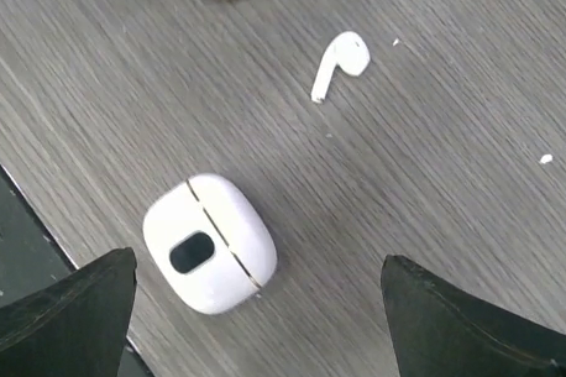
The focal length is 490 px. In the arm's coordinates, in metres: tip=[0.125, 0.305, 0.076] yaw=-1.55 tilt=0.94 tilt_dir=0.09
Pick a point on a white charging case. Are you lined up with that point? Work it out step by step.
White charging case: pixel (209, 241)
Spot straight below the gripper: (267, 262)
Error right in the picture ≈ -0.022 m
Error up in the picture ≈ 0.007 m
Picture right, in the arm's axes = (cos(yaw), sin(yaw)) = (cos(-1.55), sin(-1.55)) = (0.021, -1.000)
Picture up, in the arm's axes = (-sin(yaw), cos(yaw)) = (1.000, 0.021)
Move = error right * picture right + error up * picture up = -0.022 * (0.021, -1.000) + 0.007 * (1.000, 0.021) = (0.007, 0.022) m
Goal = tip + move = (0.125, 0.305) + (0.007, 0.022) = (0.132, 0.327) m
Length of the move = sqrt(0.007^2 + 0.022^2) = 0.023 m
Lined up (within 0.02 m)? 0.023 >= 0.02, so no
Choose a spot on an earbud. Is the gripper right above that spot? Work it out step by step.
Earbud: pixel (346, 52)
Spot straight below the gripper: (267, 262)
Error right in the picture ≈ 0.031 m
Error up in the picture ≈ 0.084 m
Picture right, in the arm's axes = (cos(yaw), sin(yaw)) = (cos(-1.55), sin(-1.55)) = (0.021, -1.000)
Picture up, in the arm's axes = (-sin(yaw), cos(yaw)) = (1.000, 0.021)
Move = error right * picture right + error up * picture up = 0.031 * (0.021, -1.000) + 0.084 * (1.000, 0.021) = (0.085, -0.029) m
Goal = tip + move = (0.125, 0.305) + (0.085, -0.029) = (0.210, 0.276) m
Length of the move = sqrt(0.085^2 + (-0.029)^2) = 0.090 m
Lined up (within 0.02 m)? 0.090 >= 0.02, so no
